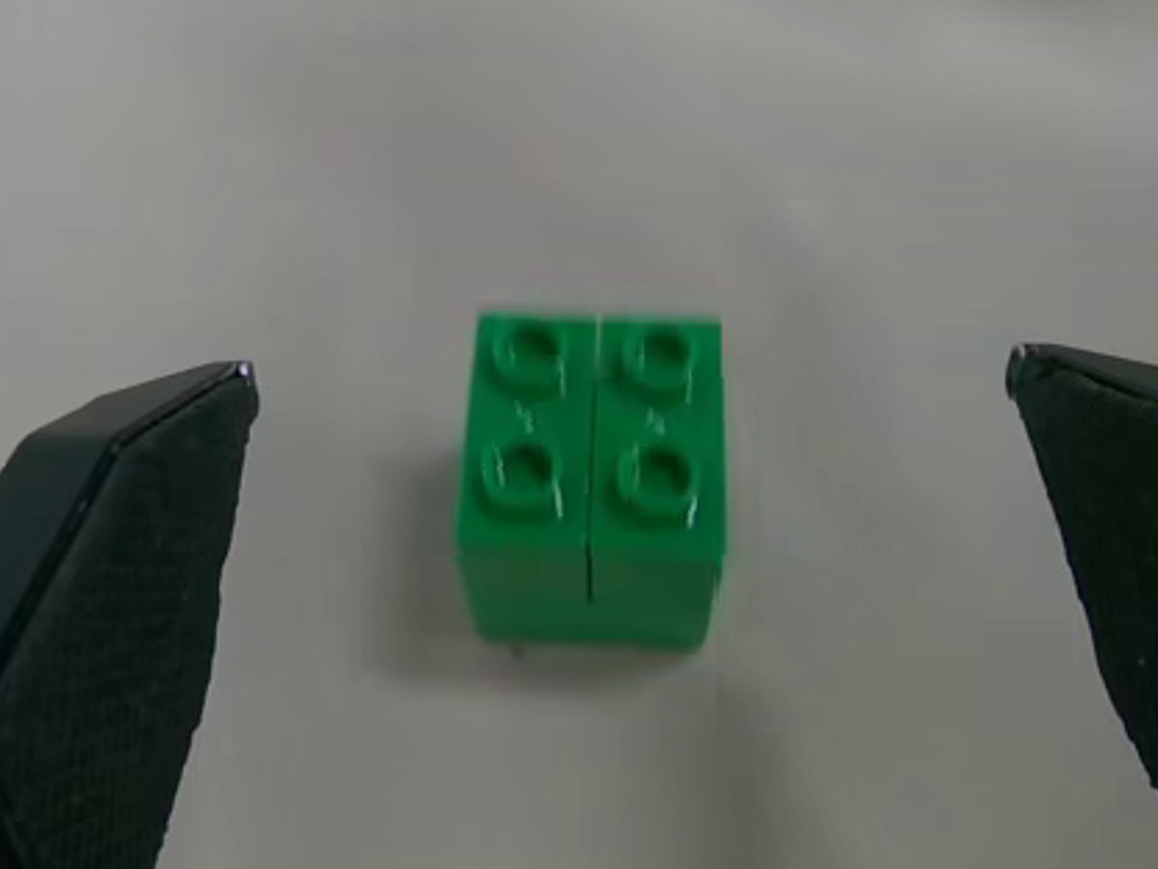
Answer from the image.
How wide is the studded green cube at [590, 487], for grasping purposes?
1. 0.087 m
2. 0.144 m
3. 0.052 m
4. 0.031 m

4

